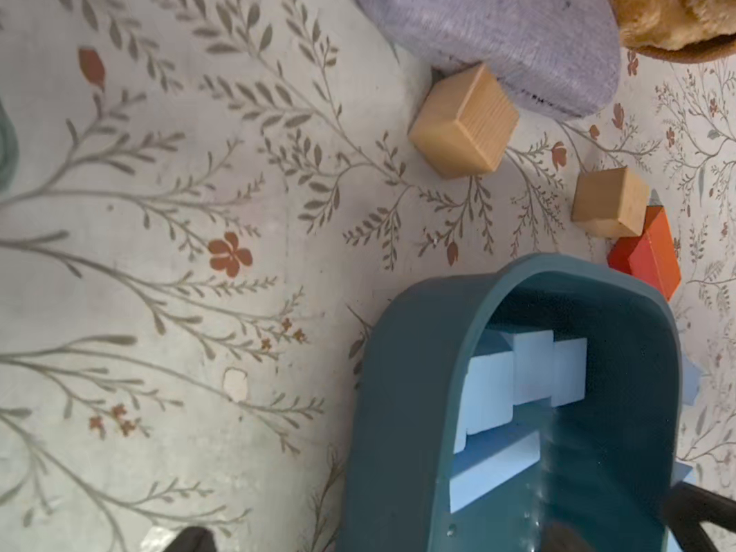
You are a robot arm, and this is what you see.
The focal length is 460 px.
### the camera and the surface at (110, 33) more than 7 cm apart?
yes

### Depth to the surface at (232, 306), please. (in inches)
approximately 6.3 in

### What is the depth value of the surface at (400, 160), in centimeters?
approximately 19.6 cm

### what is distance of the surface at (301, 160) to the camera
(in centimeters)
approximately 17.3 cm

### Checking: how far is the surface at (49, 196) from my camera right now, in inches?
approximately 5.2 in

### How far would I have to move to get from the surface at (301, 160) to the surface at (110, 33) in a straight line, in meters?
approximately 0.066 m

